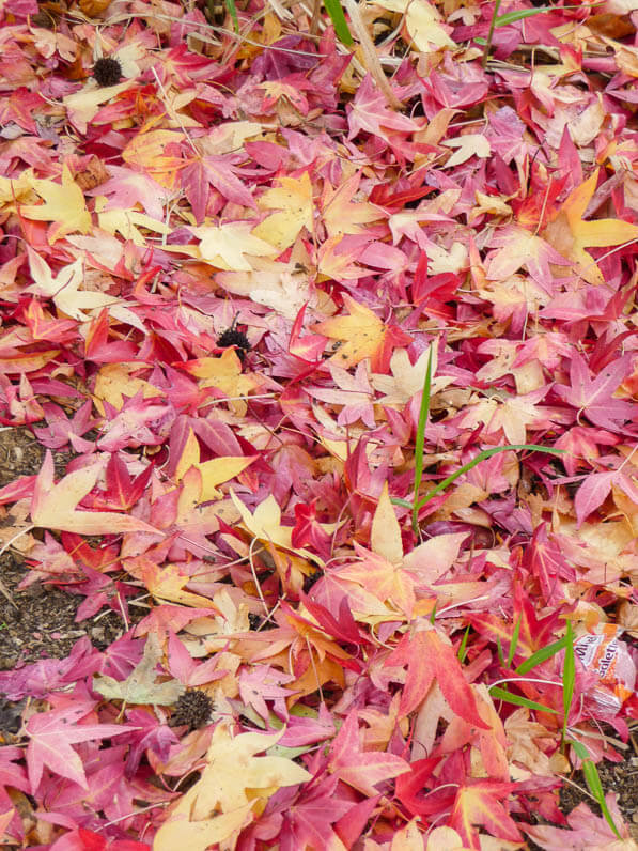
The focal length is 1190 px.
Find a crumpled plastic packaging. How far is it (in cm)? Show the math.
Position in the image: (607, 666)
Opposite edges: (597, 624), (618, 711)
Apparent size = sqrt((618 - 597)^2 + (711 - 624)^2) = 89 px
Real size: about 7.2 cm
Distance = focal length * real size / apparent size = 1190 * 7.2 / 89 = 96.3 cm
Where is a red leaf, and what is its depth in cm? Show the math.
Position in the image: (61, 742)
Opposite edges: (27, 764), (121, 724)
Apparent size = sqrt((121 - 27)^2 + (764 - 724)^2) = 102 px
Real size: about 7.3 cm
Distance = focal length * real size / apparent size = 1190 * 7.3 / 102 = 85.2 cm
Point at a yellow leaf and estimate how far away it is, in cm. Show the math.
Position in the image: (228, 790)
Opposite edges: (155, 850), (283, 731)
Apparent size = sqrt((283 - 155)^2 + (850 - 731)^2) = 175 px
Real size: about 12.3 cm
Distance = focal length * real size / apparent size = 1190 * 12.3 / 175 = 83.6 cm
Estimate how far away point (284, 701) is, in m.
0.911
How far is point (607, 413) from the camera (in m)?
1.075
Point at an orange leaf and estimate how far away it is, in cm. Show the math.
Position in the image: (68, 497)
Opposite edges: (34, 485), (156, 534)
Apparent size = sqrt((156 - 34)^2 + (534 - 485)^2) = 131 px
Real size: about 10.1 cm
Distance = focal length * real size / apparent size = 1190 * 10.1 / 131 = 91.7 cm
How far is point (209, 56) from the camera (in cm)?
127.0
